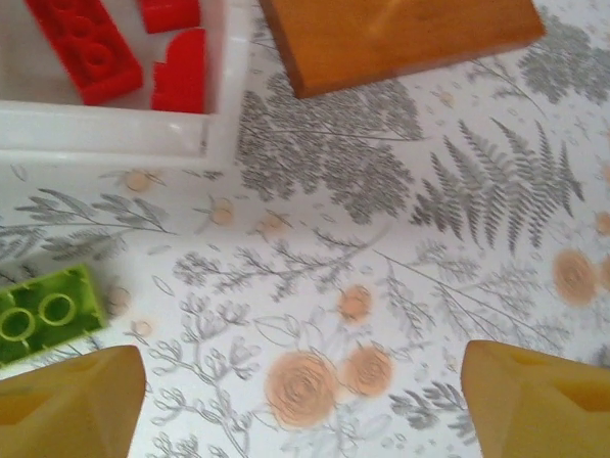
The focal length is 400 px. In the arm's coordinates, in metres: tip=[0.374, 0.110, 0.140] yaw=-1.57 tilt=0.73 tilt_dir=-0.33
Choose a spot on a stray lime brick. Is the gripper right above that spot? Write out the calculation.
Stray lime brick: pixel (20, 320)
Going straight down, the gripper lands at: (236, 337)
Error right in the picture ~ -0.096 m
Error up in the picture ~ 0.011 m
Picture right, in the arm's axes = (cos(yaw), sin(yaw)) = (cos(-1.57), sin(-1.57)) = (0.001, -1.000)
Picture up, in the arm's axes = (-sin(yaw), cos(yaw)) = (1.000, 0.001)
Move = error right * picture right + error up * picture up = -0.096 * (0.001, -1.000) + 0.011 * (1.000, 0.001) = (0.011, 0.096) m
Goal = tip + move = (0.374, 0.110) + (0.011, 0.096) = (0.385, 0.206) m
Distance to move = sqrt(0.011**2 + 0.096**2) = 0.097 m
Lined up (within 0.02 m)? 0.097 >= 0.02, so no
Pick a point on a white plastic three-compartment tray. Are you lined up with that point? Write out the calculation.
White plastic three-compartment tray: pixel (29, 115)
Going straight down, the gripper lands at: (236, 337)
Error right in the picture ~ -0.093 m
Error up in the picture ~ 0.092 m
Picture right, in the arm's axes = (cos(yaw), sin(yaw)) = (cos(-1.57), sin(-1.57)) = (0.001, -1.000)
Picture up, in the arm's axes = (-sin(yaw), cos(yaw)) = (1.000, 0.001)
Move = error right * picture right + error up * picture up = -0.093 * (0.001, -1.000) + 0.092 * (1.000, 0.001) = (0.092, 0.093) m
Goal = tip + move = (0.374, 0.110) + (0.092, 0.093) = (0.466, 0.203) m
Distance to move = sqrt(0.092**2 + 0.093**2) = 0.131 m
Lined up (within 0.02 m)? 0.131 >= 0.02, so no
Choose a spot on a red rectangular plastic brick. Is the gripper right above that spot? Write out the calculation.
Red rectangular plastic brick: pixel (104, 70)
Going straight down, the gripper lands at: (236, 337)
Error right in the picture ~ -0.072 m
Error up in the picture ~ 0.130 m
Picture right, in the arm's axes = (cos(yaw), sin(yaw)) = (cos(-1.57), sin(-1.57)) = (0.001, -1.000)
Picture up, in the arm's axes = (-sin(yaw), cos(yaw)) = (1.000, 0.001)
Move = error right * picture right + error up * picture up = -0.072 * (0.001, -1.000) + 0.130 * (1.000, 0.001) = (0.130, 0.072) m
Goal = tip + move = (0.374, 0.110) + (0.130, 0.072) = (0.504, 0.182) m
Distance to move = sqrt(0.130**2 + 0.072**2) = 0.149 m
Lined up (within 0.02 m)? 0.149 >= 0.02, so no
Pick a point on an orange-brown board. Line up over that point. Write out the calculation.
Orange-brown board: pixel (344, 31)
Going straight down, the gripper lands at: (236, 337)
Error right in the picture ~ 0.061 m
Error up in the picture ~ 0.183 m
Picture right, in the arm's axes = (cos(yaw), sin(yaw)) = (cos(-1.57), sin(-1.57)) = (0.001, -1.000)
Picture up, in the arm's axes = (-sin(yaw), cos(yaw)) = (1.000, 0.001)
Move = error right * picture right + error up * picture up = 0.061 * (0.001, -1.000) + 0.183 * (1.000, 0.001) = (0.183, -0.061) m
Goal = tip + move = (0.374, 0.110) + (0.183, -0.061) = (0.557, 0.049) m
Distance to move = sqrt(0.183**2 + (-0.061)**2) = 0.193 m
Lined up before moving (within 0.02 m)? 0.193 >= 0.02, so no
